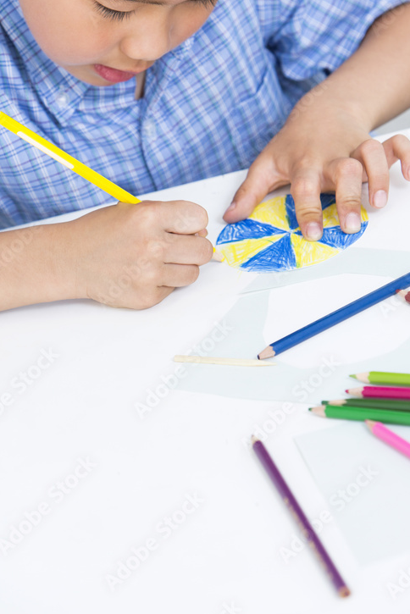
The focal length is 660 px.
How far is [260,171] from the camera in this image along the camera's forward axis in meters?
0.61

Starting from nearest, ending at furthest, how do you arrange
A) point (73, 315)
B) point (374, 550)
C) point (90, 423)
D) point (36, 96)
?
point (374, 550), point (90, 423), point (73, 315), point (36, 96)

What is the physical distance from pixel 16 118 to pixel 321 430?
0.45 meters

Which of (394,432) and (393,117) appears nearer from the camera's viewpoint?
(394,432)

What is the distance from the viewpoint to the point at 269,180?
608 mm

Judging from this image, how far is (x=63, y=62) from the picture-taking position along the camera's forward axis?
57cm

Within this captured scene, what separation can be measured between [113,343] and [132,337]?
0.05ft

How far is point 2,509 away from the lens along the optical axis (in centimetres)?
40

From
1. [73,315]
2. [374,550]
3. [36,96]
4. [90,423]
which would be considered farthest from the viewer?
[36,96]

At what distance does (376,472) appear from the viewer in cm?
38

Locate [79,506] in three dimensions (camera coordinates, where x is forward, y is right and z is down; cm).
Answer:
(39, -7, 12)

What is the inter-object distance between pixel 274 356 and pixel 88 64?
33cm

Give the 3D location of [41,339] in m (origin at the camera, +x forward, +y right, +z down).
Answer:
(0.50, -0.12, 0.02)

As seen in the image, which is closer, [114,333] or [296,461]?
[296,461]

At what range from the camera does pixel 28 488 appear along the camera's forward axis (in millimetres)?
409

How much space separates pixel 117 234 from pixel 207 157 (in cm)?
28

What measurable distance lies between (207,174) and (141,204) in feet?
0.93

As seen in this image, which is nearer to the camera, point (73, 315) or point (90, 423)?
point (90, 423)

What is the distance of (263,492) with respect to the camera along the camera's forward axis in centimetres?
38

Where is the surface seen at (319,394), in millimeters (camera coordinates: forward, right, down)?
(427, 74, 56)

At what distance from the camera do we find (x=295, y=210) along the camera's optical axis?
0.58 meters

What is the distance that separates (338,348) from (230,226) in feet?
0.57

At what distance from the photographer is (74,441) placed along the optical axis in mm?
429
